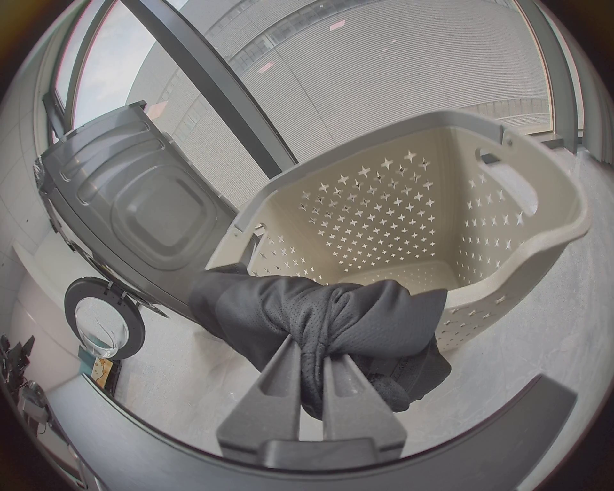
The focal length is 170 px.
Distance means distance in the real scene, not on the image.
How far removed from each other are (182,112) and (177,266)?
0.717 meters

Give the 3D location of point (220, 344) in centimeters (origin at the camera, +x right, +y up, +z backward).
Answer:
(-37.6, -43.3, -60.7)

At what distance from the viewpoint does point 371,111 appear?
1.564 feet

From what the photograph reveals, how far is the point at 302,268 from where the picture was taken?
1.286ft

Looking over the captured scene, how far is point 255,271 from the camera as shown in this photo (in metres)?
0.281

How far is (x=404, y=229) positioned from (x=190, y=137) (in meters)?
0.963

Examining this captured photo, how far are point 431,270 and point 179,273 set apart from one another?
64.7cm

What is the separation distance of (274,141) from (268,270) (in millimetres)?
525

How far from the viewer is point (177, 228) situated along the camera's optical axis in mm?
379

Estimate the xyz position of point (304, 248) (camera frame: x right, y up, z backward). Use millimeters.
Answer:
(-6, -7, -399)

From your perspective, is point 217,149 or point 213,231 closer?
point 213,231

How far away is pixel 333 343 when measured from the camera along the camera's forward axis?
0.072 metres

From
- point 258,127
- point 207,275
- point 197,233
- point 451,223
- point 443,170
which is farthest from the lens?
point 258,127

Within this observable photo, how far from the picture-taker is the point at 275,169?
0.575 metres

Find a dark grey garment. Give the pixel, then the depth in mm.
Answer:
[333, 319], 79 mm

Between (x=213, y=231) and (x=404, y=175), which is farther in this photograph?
(x=213, y=231)

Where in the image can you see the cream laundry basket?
(524,243)

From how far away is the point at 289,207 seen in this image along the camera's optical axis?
1.144 feet

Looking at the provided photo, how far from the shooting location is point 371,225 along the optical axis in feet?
1.149
